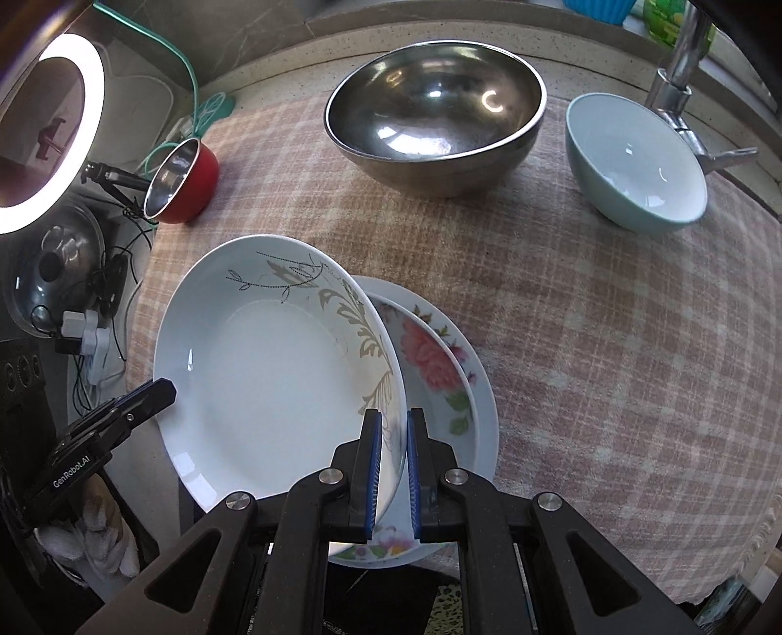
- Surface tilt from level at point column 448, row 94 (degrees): 38 deg
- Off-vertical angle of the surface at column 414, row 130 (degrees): 74 deg
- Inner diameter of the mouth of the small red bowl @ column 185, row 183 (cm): 10.3 centimetres
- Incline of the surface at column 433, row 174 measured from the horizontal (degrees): 81 deg
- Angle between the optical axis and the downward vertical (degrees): 19 deg
